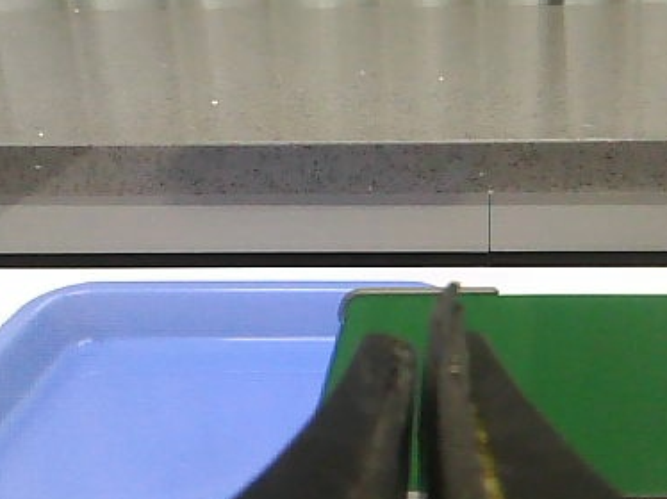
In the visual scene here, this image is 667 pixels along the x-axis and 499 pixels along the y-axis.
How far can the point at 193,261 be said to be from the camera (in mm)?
665

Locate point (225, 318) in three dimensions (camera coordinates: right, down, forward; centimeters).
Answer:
(-6.6, 4.2, 55.6)

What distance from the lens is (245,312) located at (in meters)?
0.553

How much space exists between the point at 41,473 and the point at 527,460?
0.412 m

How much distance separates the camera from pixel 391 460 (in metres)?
0.087

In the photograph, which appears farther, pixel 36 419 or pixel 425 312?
pixel 36 419

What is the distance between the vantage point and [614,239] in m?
0.604

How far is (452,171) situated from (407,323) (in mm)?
204

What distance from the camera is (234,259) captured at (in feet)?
2.164

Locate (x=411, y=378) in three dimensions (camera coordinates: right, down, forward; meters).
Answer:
(0.009, 0.016, 0.106)

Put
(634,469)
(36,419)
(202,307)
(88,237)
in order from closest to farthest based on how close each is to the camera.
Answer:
(634,469)
(36,419)
(202,307)
(88,237)

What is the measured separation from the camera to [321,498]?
3.06 inches

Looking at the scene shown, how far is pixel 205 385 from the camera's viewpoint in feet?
1.677

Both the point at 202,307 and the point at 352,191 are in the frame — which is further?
the point at 352,191

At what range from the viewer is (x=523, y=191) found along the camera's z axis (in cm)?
59.9

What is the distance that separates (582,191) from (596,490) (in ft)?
1.767

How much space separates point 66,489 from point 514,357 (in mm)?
220

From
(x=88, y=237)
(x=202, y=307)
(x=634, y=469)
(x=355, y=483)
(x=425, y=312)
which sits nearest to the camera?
(x=355, y=483)

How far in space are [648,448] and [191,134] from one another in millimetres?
416

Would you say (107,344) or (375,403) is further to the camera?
(107,344)

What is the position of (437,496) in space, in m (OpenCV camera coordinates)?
(0.011, 0.026, 0.093)

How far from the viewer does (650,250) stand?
0.603m

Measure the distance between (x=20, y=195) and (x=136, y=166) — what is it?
0.090m
